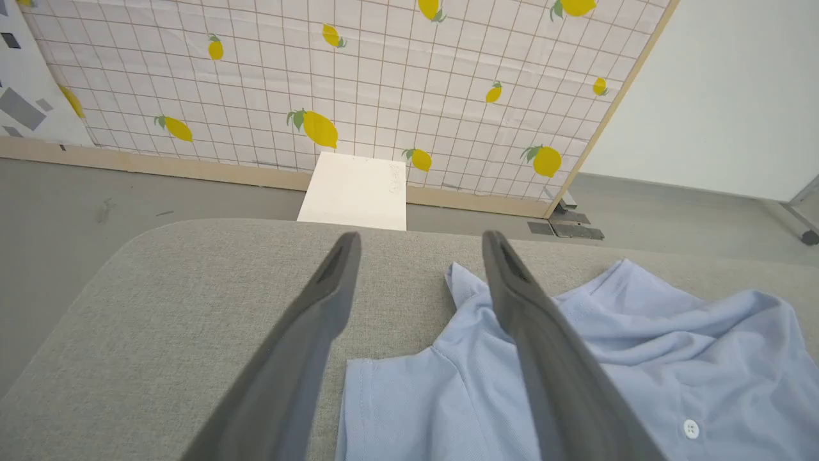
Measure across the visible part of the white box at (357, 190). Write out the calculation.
Physical size ~ 20.7 cm
Edges: (309, 185), (406, 195)
Size in the image = sqrt((406 - 309)**2 + (195 - 185)**2) = 98 px
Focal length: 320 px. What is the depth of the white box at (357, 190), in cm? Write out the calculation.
Distance = focal length * physical size / size in the image = 320 * 20.7 / 98 = 67.6 cm
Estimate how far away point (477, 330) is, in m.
0.246
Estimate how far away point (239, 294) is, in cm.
24.9
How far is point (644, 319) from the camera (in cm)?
27.9
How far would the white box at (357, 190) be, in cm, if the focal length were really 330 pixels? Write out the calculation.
Distance = focal length * physical size / size in the image = 330 * 20.7 / 98 = 69.7 cm
